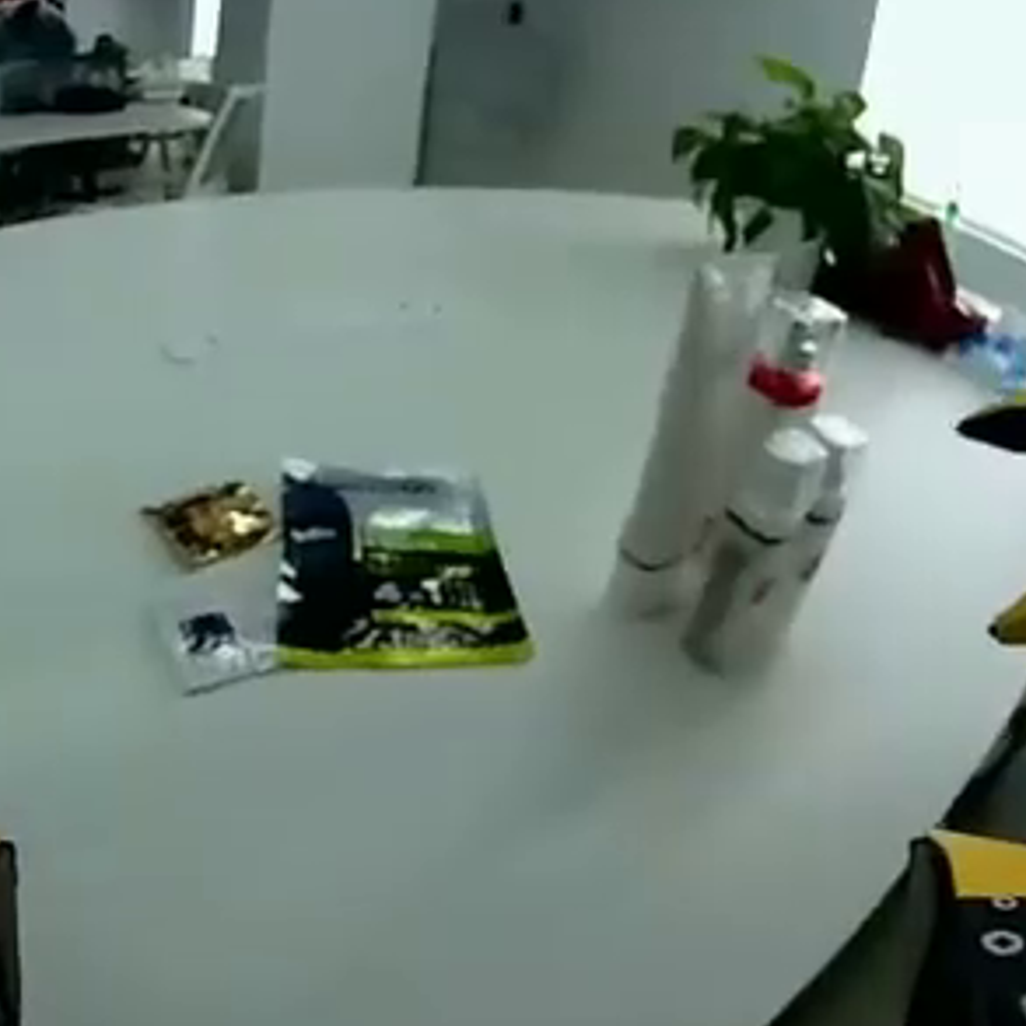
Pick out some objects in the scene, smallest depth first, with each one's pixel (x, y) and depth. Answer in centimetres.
1. white bottle: [845, 442]; 29.8 cm
2. white bottle: [688, 470]; 32.6 cm
3. small white packet: [215, 632]; 32.7 cm
4. white bottle: [733, 628]; 32.9 cm
5. gold foil packet: [204, 527]; 38.8 cm
6. green potted plant: [810, 162]; 86.0 cm

